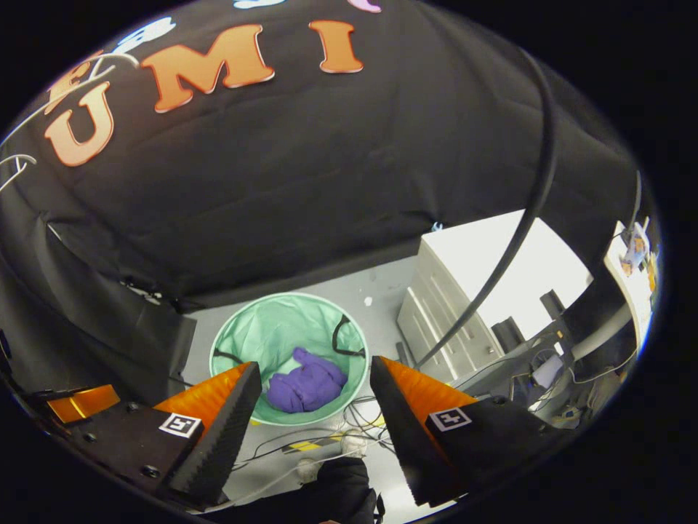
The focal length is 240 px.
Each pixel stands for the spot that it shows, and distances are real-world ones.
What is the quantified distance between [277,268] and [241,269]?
0.604ft

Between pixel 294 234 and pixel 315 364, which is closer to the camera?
pixel 315 364

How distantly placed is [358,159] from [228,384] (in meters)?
0.886

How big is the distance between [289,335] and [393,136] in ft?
3.065

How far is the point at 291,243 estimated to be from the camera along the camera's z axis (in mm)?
1026

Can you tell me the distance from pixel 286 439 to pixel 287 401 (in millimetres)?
265

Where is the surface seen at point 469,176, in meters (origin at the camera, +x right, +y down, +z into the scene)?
(0.674, -0.517, 1.071)

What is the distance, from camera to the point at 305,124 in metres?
0.631

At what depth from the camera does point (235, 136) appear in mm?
566

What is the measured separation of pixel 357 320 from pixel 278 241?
58.3 cm

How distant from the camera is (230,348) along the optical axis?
0.569m

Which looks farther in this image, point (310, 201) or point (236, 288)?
point (236, 288)

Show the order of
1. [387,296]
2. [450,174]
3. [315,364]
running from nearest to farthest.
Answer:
[315,364], [450,174], [387,296]

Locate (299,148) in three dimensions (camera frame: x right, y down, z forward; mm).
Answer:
(-152, -440, 692)

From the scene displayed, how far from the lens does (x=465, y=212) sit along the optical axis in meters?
1.302

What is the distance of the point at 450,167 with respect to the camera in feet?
3.253

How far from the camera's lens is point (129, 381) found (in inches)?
20.85

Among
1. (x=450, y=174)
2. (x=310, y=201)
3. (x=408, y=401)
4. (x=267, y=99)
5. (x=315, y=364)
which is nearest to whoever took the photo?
(x=408, y=401)

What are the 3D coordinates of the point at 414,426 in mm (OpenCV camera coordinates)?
(32, 77, 72)

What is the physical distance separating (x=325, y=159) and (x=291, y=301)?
0.569 metres

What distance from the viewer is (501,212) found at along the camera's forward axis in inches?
57.42

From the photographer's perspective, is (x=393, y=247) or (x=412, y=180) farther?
(x=393, y=247)

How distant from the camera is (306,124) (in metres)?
0.633
